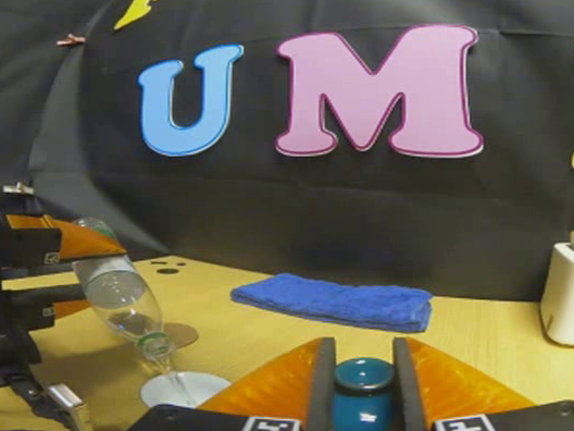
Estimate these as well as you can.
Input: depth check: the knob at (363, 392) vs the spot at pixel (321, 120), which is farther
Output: The spot at pixel (321, 120)
